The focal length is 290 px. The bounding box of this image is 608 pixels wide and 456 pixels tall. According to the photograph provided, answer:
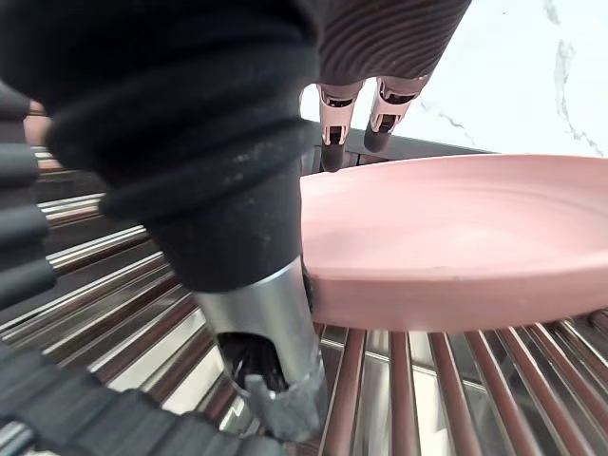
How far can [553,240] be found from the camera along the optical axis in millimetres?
126

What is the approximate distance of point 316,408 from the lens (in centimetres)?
7.0

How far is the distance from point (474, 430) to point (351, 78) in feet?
0.407

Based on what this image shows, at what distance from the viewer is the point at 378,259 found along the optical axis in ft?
0.433

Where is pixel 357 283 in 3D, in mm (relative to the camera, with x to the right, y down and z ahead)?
(14, 10, 65)

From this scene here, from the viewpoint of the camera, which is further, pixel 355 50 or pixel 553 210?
pixel 553 210

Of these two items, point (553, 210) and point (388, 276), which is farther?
point (553, 210)

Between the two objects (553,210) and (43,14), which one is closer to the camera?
(43,14)

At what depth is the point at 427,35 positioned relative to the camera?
0.246 feet

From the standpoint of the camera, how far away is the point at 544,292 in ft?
0.198

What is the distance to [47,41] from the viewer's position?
0.037 metres

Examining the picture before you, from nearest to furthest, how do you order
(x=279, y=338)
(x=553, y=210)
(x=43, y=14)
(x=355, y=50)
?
(x=43, y=14) < (x=279, y=338) < (x=355, y=50) < (x=553, y=210)

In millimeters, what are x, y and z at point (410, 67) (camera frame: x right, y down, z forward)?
(35, -54, 91)

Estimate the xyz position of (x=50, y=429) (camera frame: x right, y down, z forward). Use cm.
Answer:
(-4.0, 3.1, 4.6)

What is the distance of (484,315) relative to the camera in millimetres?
63

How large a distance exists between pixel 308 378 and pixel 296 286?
0.073 feet

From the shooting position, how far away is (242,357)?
2.43 inches

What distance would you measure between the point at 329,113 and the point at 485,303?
113mm

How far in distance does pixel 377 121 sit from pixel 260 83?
0.384 ft

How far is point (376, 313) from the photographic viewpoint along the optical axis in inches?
2.69

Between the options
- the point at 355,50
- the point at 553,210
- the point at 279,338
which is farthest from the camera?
the point at 553,210
